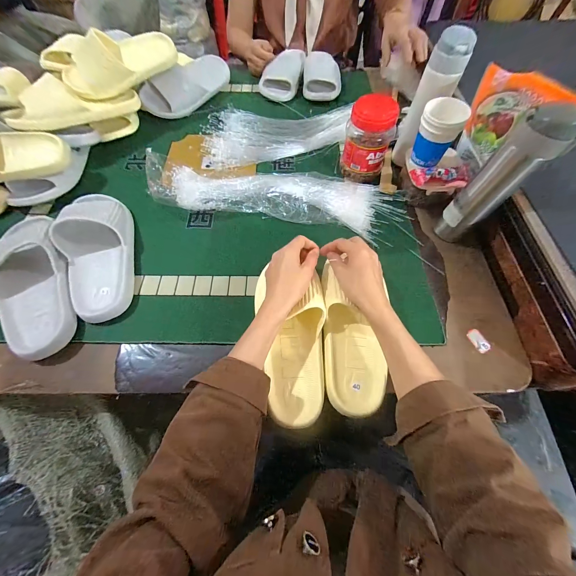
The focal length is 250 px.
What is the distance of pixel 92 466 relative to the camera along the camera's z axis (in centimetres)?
39.5

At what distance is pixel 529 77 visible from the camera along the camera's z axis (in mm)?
371

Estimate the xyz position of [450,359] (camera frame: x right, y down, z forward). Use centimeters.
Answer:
(25.7, 11.3, 40.2)

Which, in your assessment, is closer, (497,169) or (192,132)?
(497,169)

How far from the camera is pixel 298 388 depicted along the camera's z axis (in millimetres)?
359

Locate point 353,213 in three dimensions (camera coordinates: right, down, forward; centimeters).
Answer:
(12.9, -14.7, 50.3)

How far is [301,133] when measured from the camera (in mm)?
637

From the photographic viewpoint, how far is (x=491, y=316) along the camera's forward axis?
426 millimetres

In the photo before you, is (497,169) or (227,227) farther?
(227,227)

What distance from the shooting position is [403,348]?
0.305 meters

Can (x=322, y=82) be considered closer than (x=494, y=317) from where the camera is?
No

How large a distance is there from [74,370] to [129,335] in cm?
9.5

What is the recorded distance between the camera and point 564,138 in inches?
12.94

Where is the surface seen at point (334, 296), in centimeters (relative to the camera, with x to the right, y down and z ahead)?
(6.9, 1.2, 37.7)

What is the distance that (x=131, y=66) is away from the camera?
59.7 centimetres

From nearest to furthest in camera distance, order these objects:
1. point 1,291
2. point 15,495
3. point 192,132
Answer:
point 15,495, point 1,291, point 192,132

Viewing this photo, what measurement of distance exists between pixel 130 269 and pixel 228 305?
0.189m

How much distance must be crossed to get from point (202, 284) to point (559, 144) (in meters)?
0.554

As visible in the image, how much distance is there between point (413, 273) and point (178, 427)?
17.05 inches

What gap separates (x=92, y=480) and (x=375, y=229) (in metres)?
0.622

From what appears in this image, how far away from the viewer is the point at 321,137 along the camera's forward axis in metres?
0.629

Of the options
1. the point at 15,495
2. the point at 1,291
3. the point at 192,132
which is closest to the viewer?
the point at 15,495

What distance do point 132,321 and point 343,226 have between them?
417 millimetres
